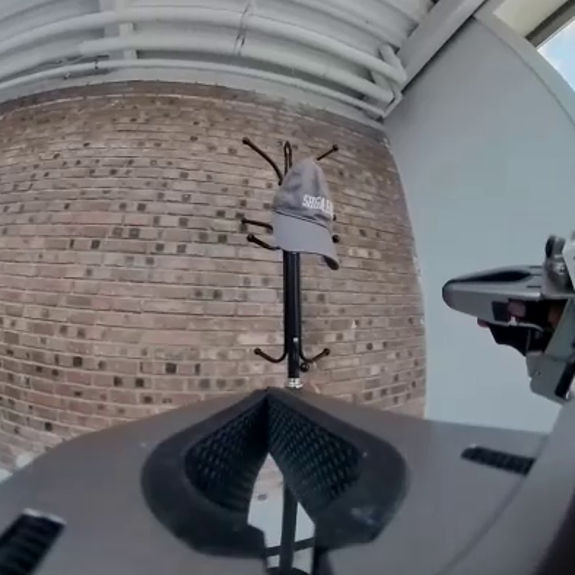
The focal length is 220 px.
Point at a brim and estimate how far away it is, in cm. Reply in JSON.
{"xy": [294, 234], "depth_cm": 39.8}
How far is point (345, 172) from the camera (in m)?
1.208
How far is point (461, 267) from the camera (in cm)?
95.4
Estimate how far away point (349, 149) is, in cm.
127.2
